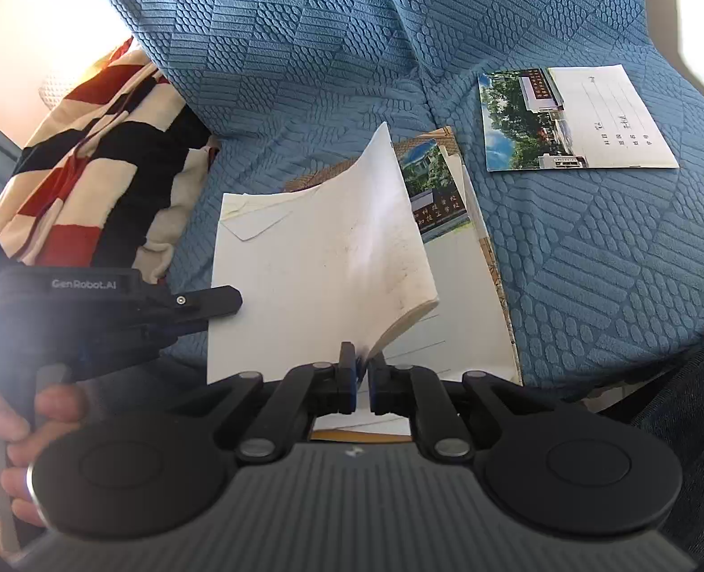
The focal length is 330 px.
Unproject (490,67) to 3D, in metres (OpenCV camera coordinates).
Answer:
(0.179, -0.281, 0.338)

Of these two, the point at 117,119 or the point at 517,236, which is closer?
the point at 517,236

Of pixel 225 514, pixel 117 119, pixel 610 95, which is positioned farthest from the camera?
pixel 117 119

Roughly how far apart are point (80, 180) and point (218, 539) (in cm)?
48.8

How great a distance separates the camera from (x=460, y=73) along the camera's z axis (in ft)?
1.125

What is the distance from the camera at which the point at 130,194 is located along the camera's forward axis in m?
0.367

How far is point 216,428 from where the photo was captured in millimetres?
61

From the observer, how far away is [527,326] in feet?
0.681

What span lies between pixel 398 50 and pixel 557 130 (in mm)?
216

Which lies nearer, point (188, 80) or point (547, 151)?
point (547, 151)

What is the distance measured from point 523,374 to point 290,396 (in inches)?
6.88

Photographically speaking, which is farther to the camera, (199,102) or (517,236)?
(199,102)

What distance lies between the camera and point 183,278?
426mm

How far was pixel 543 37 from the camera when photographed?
29.8 centimetres

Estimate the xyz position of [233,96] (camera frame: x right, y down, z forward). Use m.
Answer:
(-0.175, -0.277, 0.411)

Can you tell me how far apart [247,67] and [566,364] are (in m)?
0.493

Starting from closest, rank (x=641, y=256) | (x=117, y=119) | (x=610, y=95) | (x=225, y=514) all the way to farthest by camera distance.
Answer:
1. (x=225, y=514)
2. (x=641, y=256)
3. (x=610, y=95)
4. (x=117, y=119)

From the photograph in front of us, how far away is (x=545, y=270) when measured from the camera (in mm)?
219

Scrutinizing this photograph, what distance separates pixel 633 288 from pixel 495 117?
230 mm

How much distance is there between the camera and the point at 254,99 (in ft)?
1.365

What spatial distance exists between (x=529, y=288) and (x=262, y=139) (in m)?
0.391

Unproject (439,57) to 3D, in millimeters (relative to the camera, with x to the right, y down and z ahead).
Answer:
(106, -275, 324)

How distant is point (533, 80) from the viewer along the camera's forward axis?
30.0cm
